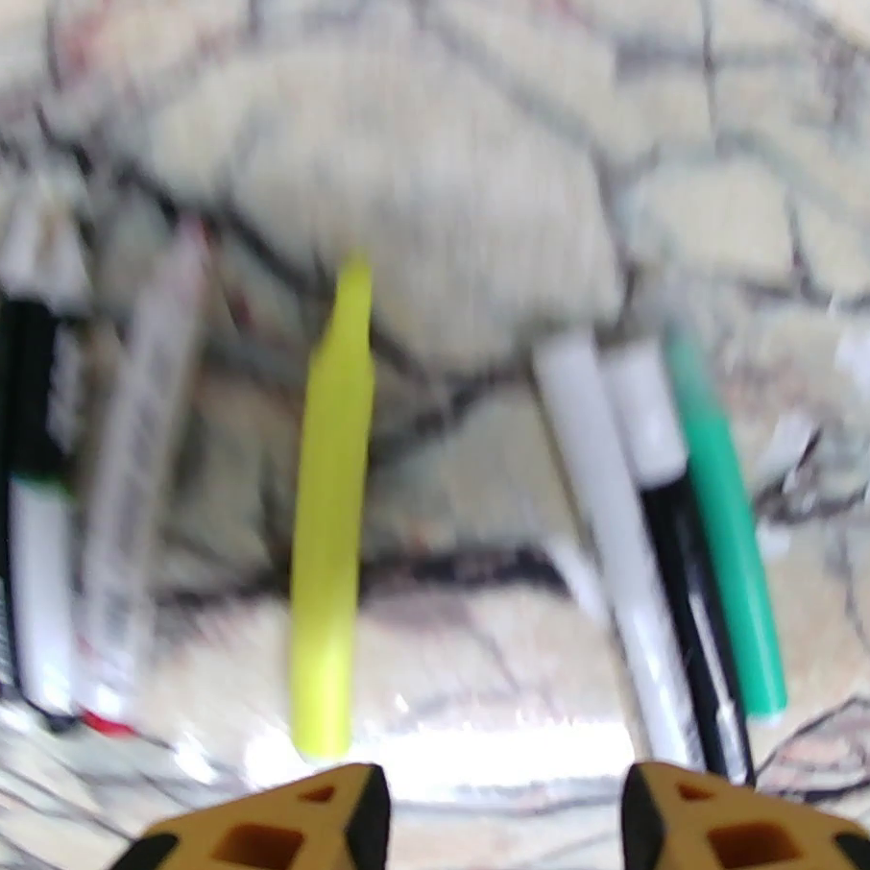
Drag the white pen seen at [143, 428] horizontally toward the nearest side edge of the frame. Which of its sides is at the back, right or left?
right
Project the centers of the yellow pen seen at [330, 448] and the white pen seen at [143, 428] onto the image's horizontal axis. Which end of the resulting interval, left or right, comes from the yellow pen seen at [330, 448]?
right
